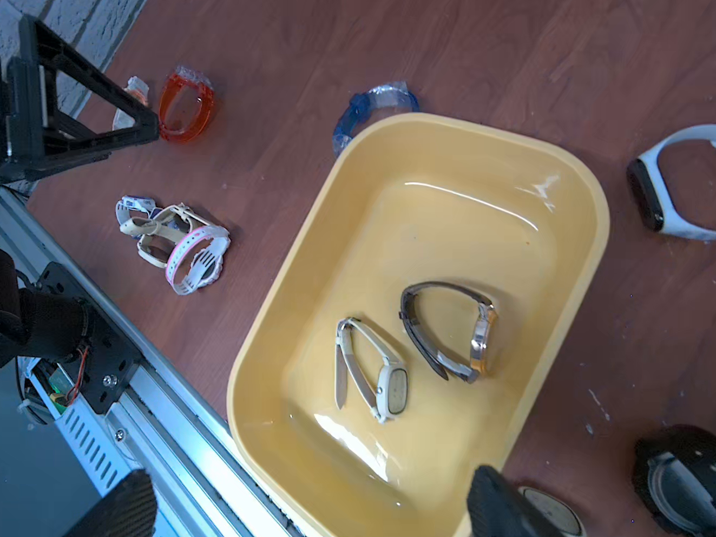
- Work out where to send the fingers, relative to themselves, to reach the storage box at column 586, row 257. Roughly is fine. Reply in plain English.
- 141 millimeters to the right, 14 millimeters up and 114 millimeters forward, relative to the hand.
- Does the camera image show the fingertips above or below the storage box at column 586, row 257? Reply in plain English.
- The fingertips appear below the storage box at column 586, row 257 in the camera image.
